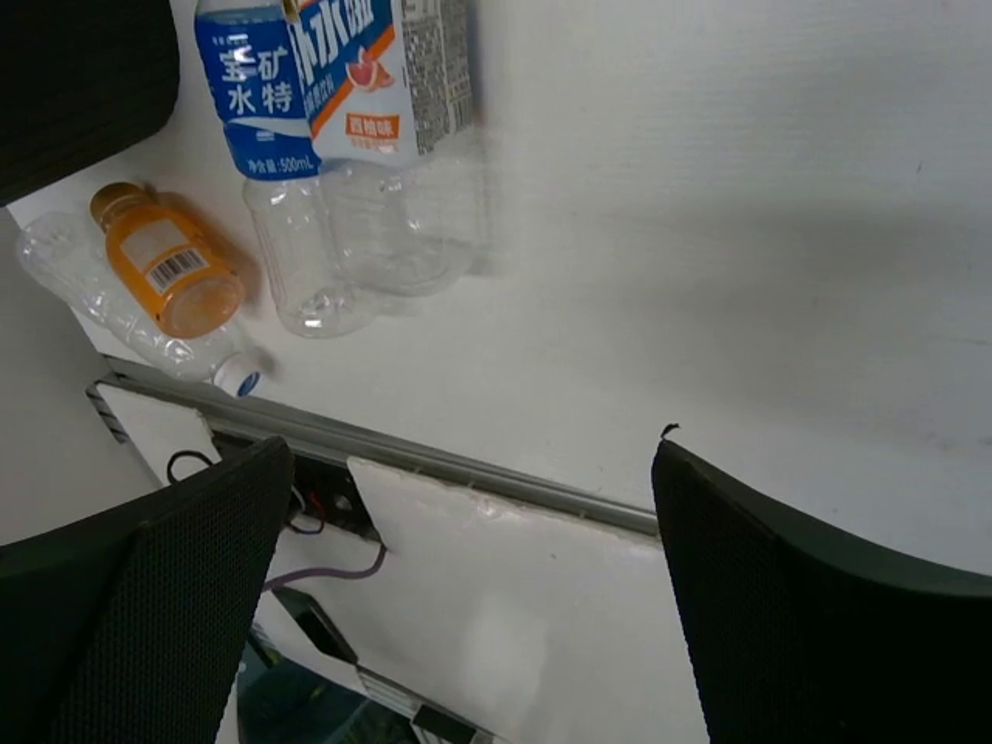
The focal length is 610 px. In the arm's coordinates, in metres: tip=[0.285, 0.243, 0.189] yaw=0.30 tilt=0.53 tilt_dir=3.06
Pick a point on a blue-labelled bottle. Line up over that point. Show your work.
Blue-labelled bottle: pixel (242, 37)
Where the gripper would land: (675, 195)
Error right in the image ≈ -0.182 m
Error up in the image ≈ 0.056 m
Image right, in the arm's axes = (cos(yaw), sin(yaw)) = (cos(0.30), sin(0.30)) = (0.955, 0.296)
Image up, in the arm's axes = (-sin(yaw), cos(yaw)) = (-0.296, 0.955)
Move = error right × image right + error up × image up = -0.182 × (0.955, 0.296) + 0.056 × (-0.296, 0.955) = (-0.190, 0.000) m
Goal = tip + move = (0.285, 0.243) + (-0.190, 0.000) = (0.095, 0.243) m
Length of the move = √((-0.190)² + 0.000²) = 0.190 m
Lined up to begin with (within 0.02 m)? 0.190 ≥ 0.02, so no
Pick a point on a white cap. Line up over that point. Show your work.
White cap: pixel (239, 372)
Where the gripper would land: (675, 195)
Error right in the image ≈ -0.300 m
Error up in the image ≈ -0.193 m
Image right, in the arm's axes = (cos(yaw), sin(yaw)) = (cos(0.30), sin(0.30)) = (0.955, 0.296)
Image up, in the arm's axes = (-sin(yaw), cos(yaw)) = (-0.296, 0.955)
Move = error right × image right + error up × image up = -0.300 × (0.955, 0.296) + (-0.193) × (-0.296, 0.955) = (-0.229, -0.273) m
Goal = tip + move = (0.285, 0.243) + (-0.229, -0.273) = (0.056, -0.030) m
Length of the move = √((-0.229)² + (-0.273)²) = 0.356 m
Lined up to begin with (within 0.02 m)? 0.356 ≥ 0.02, so no
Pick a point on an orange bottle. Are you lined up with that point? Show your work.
Orange bottle: pixel (160, 254)
Where the gripper would land: (675, 195)
Error right in the image ≈ -0.313 m
Error up in the image ≈ -0.083 m
Image right, in the arm's axes = (cos(yaw), sin(yaw)) = (cos(0.30), sin(0.30)) = (0.955, 0.296)
Image up, in the arm's axes = (-sin(yaw), cos(yaw)) = (-0.296, 0.955)
Move = error right × image right + error up × image up = -0.313 × (0.955, 0.296) + (-0.083) × (-0.296, 0.955) = (-0.274, -0.172) m
Goal = tip + move = (0.285, 0.243) + (-0.274, -0.172) = (0.011, 0.071) m
Length of the move = √((-0.274)² + (-0.172)²) = 0.324 m
Lined up (within 0.02 m)? 0.324 ≥ 0.02, so no
